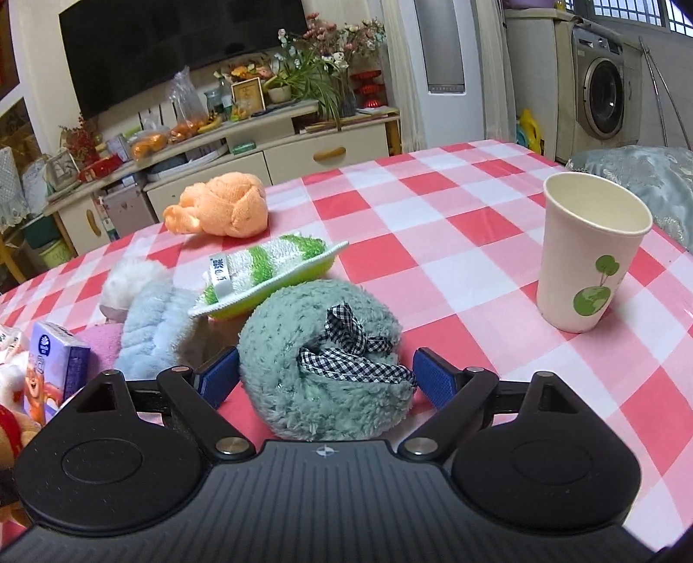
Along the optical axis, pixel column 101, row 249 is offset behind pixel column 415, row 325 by 207 mm.
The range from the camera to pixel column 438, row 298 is 198 mm.
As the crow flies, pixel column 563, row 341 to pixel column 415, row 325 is 93 mm.
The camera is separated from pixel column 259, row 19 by 1022 mm.
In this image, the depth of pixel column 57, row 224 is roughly 1100 mm.
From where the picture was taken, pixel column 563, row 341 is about 147 mm away.
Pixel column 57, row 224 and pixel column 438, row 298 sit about 1639 mm from each other.
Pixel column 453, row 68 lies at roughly 968 mm from the camera.
